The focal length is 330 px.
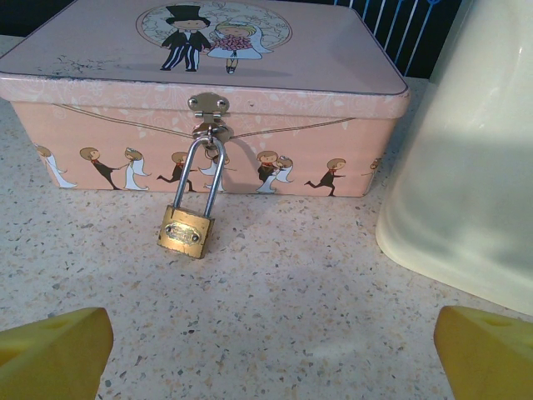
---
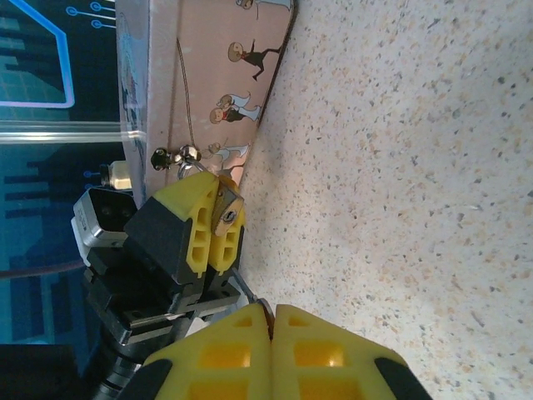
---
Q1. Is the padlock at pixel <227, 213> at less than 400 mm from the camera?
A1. yes

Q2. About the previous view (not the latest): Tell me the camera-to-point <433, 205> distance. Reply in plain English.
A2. About 172 mm.

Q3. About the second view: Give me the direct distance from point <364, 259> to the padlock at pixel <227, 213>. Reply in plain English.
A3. Straight line: 87 mm.

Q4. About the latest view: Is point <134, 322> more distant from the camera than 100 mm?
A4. yes

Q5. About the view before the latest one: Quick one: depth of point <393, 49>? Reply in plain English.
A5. 410 mm, roughly.

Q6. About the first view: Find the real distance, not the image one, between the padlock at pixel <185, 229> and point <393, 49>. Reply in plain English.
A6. Just about 366 mm.

